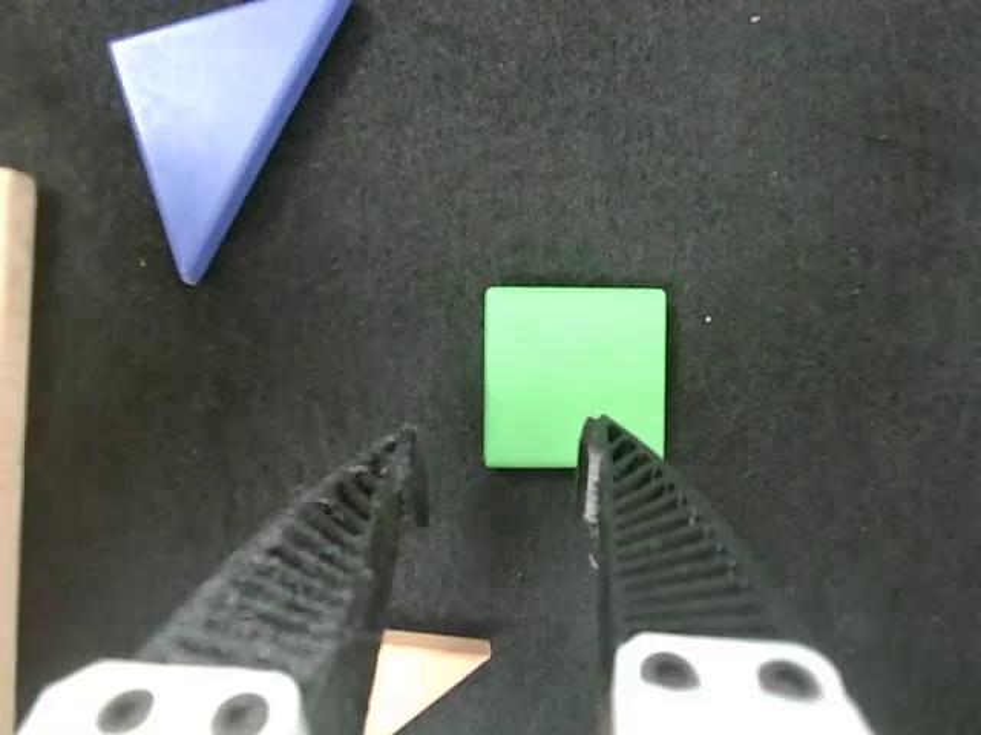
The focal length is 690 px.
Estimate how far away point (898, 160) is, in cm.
14.4
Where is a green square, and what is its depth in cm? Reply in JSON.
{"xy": [575, 377], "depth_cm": 13.7}
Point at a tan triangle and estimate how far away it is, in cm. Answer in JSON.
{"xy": [423, 674], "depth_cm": 13.9}
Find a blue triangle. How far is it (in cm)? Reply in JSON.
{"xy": [221, 100], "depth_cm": 13.5}
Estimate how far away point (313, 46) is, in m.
0.137
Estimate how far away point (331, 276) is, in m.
0.144
